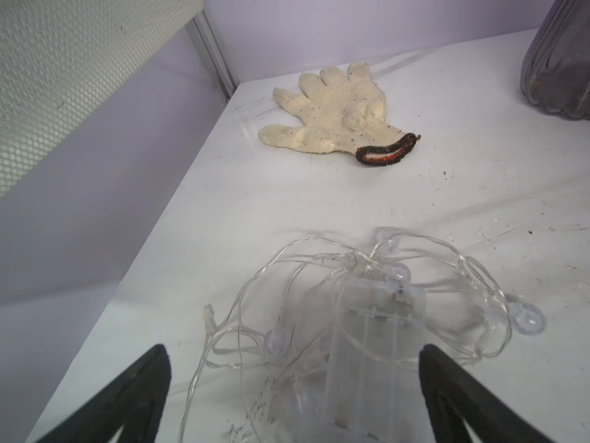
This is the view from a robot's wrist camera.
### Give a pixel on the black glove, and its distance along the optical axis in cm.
Not in this picture

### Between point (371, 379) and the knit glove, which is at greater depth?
The knit glove

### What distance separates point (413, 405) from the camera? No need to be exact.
14 centimeters

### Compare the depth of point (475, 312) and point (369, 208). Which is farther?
Point (369, 208)

